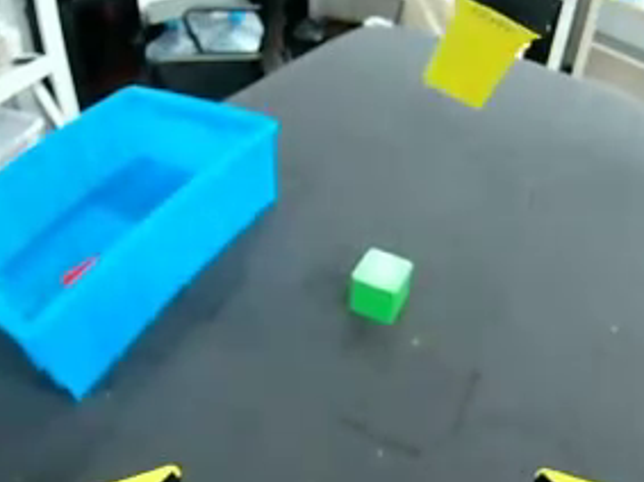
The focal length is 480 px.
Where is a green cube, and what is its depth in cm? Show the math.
Location: (385, 276)
Edges: (368, 319), (390, 254)
Apparent span = √((390 − 368)² + (319 − 254)²) = 69 px
Real span ≈ 4.3 cm
Depth = focal length × real span ÷ apparent span = 480 × 4.3 ÷ 69 = 29.9 cm
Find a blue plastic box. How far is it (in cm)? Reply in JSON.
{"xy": [71, 248], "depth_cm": 32.4}
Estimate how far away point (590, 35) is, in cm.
199.2
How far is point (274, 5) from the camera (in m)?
1.135
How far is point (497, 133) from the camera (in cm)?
48.8
